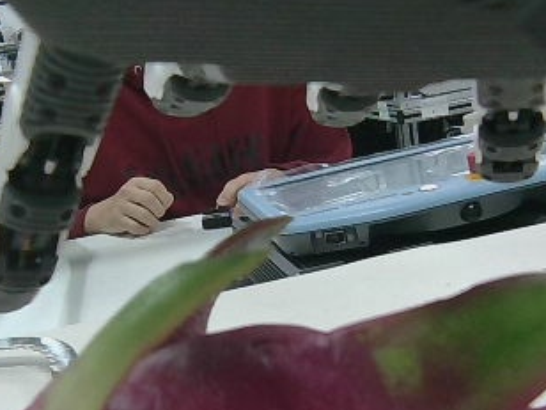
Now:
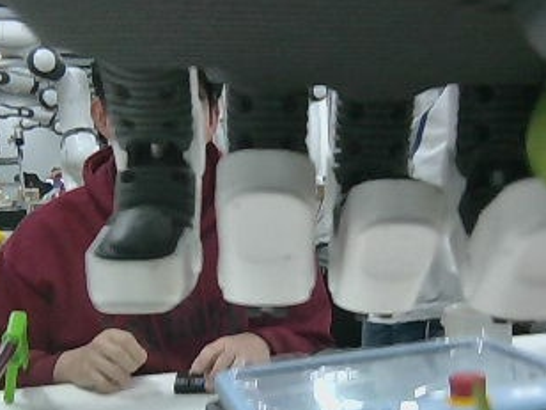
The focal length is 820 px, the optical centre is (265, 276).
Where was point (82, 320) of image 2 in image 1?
[108, 175]
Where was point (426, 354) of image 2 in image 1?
[444, 149]
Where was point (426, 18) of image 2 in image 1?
on the gripper
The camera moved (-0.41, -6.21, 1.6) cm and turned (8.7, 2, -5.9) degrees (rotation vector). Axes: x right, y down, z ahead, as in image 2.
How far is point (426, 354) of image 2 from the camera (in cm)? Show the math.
In image 1: (444, 149)
Lens distortion: small
Without the rotation = (444, 149) rotated by (-8.7, -2, 5.9) degrees = (418, 292)
Shift in y = 292 - 354 = -62 px
Pixels from centre = 292 - 276 = 16 px
Depth = (focal length × move down - pixels from centre × move ahead) / shift = (820 × (-6.21) - 16 × 1.6) / (-62) = (-5092.2 - 25.6) / (-62) = -5117.8 / (-62) = 82.5 cm
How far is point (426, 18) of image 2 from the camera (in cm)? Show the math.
In image 1: it moves with the camera, so can't triangulate
Depth ≈ 8.3 cm
